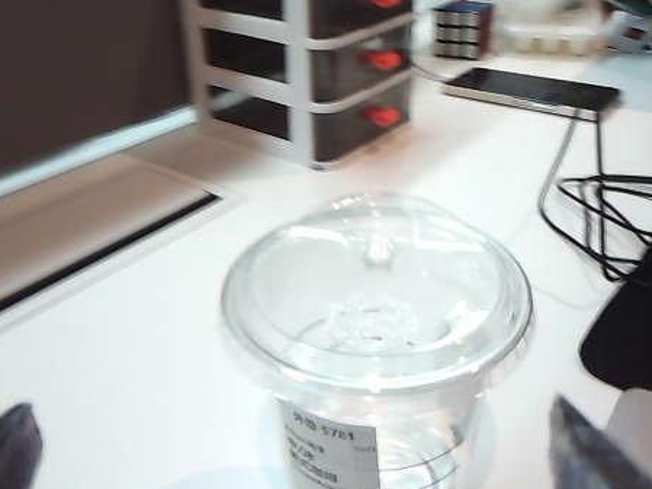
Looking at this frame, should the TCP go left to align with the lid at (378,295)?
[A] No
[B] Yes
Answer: A
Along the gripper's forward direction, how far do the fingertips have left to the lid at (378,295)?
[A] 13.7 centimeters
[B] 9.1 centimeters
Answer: B
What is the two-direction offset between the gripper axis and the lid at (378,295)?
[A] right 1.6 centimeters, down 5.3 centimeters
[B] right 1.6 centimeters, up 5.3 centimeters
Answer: A
